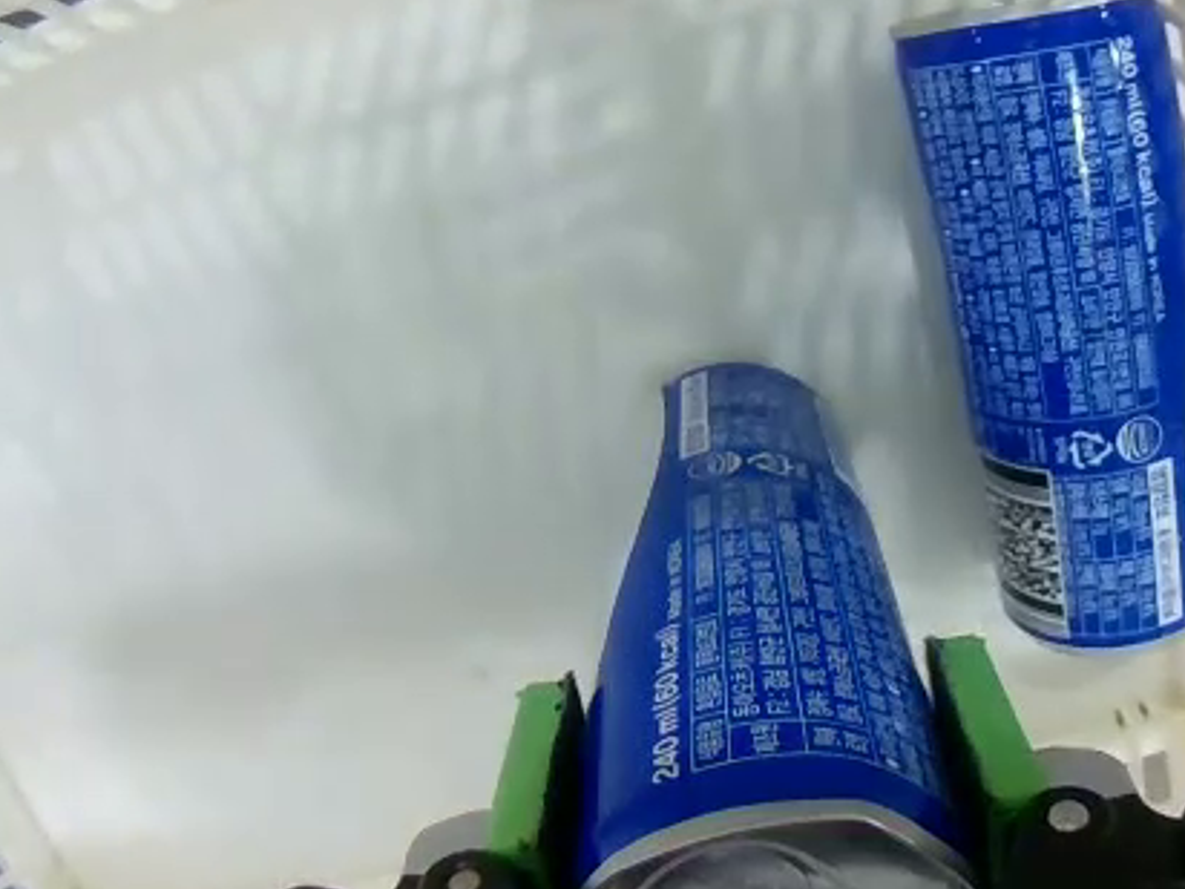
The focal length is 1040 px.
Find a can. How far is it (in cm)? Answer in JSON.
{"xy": [775, 873], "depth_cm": 10.4}
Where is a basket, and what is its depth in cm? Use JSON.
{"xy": [329, 90], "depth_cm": 20.8}
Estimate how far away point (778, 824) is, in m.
0.101
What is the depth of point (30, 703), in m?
0.255
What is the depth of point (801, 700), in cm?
11.8
